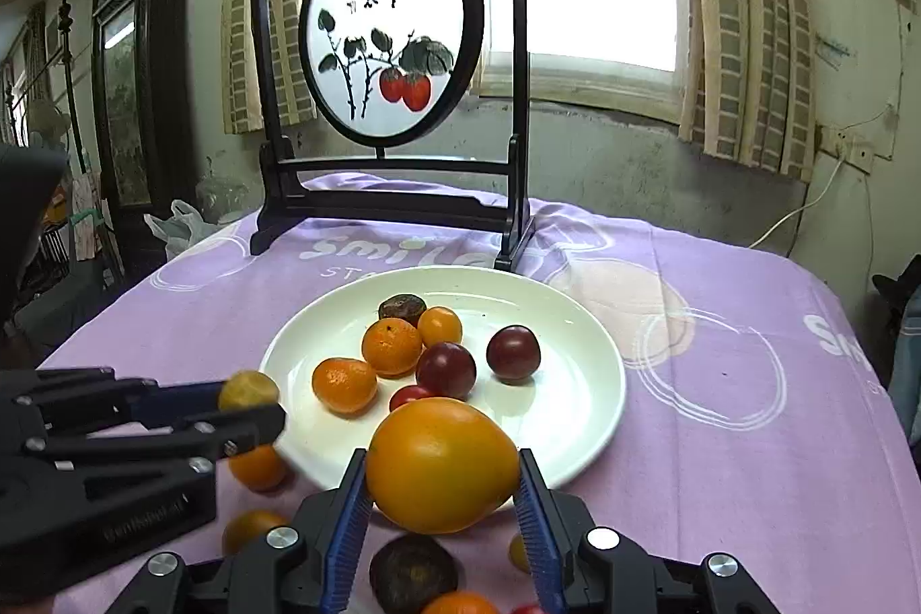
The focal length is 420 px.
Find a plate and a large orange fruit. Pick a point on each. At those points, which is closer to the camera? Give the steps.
Plate: pixel (584, 328), depth ≈ 31.3 cm
Large orange fruit: pixel (443, 466), depth ≈ 9.5 cm
Depths: 9.5 < 31.3
Closer: large orange fruit
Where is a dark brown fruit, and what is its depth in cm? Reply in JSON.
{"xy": [414, 573], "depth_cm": 17.7}
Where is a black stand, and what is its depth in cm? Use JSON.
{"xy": [392, 48], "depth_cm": 35.5}
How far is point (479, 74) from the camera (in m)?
0.86
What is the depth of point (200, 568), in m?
0.07
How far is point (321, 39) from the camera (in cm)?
40.4
